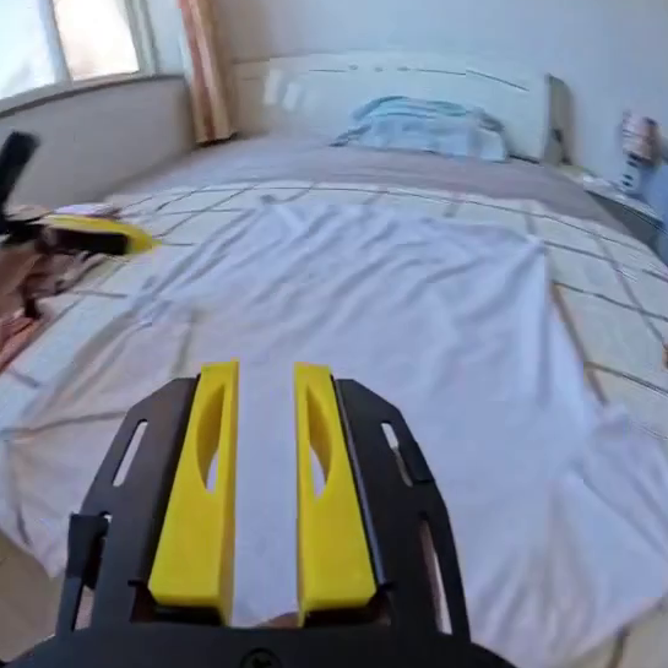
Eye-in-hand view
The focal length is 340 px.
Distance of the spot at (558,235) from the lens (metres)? Approx. 0.691 metres
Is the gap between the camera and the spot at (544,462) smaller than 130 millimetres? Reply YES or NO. NO
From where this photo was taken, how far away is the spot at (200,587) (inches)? Approx. 1.9 inches
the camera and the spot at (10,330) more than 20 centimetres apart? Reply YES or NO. YES
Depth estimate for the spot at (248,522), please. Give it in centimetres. Approx. 21.5 centimetres
